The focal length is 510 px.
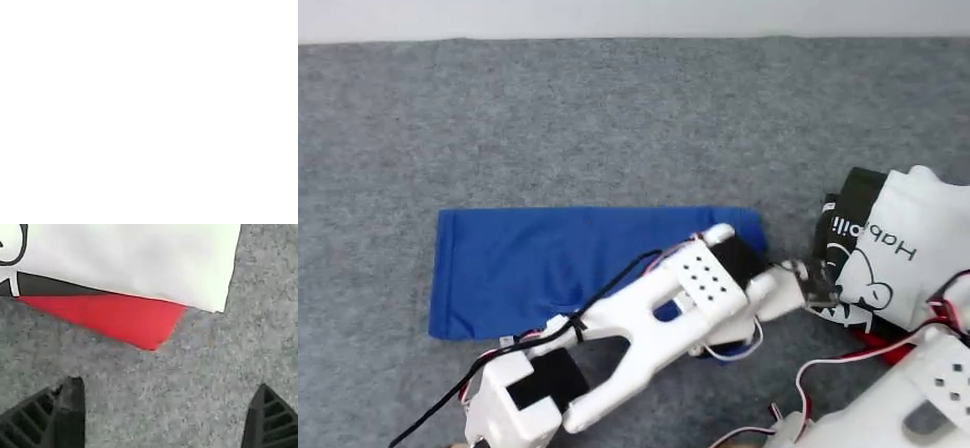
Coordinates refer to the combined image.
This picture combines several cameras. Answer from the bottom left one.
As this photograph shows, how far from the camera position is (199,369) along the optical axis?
30.4cm

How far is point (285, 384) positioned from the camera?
31.9 cm

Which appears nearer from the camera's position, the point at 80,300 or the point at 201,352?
the point at 80,300

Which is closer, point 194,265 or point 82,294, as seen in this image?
point 194,265

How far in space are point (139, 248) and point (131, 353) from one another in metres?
0.095

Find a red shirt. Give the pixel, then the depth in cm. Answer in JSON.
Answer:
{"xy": [106, 320], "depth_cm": 26.1}

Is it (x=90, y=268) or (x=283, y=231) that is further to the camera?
(x=283, y=231)

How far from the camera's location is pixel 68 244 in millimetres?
208

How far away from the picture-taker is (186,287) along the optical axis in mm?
213

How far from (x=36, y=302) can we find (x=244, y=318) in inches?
4.97

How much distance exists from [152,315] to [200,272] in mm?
58

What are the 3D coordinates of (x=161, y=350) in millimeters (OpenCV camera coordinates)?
(7, 8, 297)

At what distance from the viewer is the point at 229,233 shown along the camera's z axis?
0.210m

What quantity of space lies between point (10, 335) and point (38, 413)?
165 mm

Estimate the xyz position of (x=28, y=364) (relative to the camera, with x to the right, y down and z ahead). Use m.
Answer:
(-0.065, 0.016, 0.275)

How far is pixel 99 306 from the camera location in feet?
0.841

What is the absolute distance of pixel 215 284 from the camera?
211 millimetres

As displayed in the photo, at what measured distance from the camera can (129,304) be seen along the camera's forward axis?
0.258 meters
